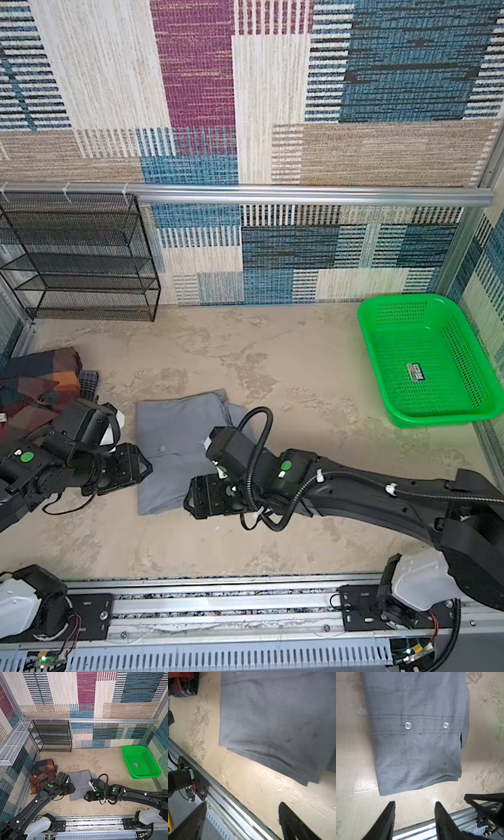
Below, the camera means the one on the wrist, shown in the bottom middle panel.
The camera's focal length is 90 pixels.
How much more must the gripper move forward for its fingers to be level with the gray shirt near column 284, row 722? Roughly 7.2 centimeters.
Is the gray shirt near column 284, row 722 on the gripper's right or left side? Right, I think.
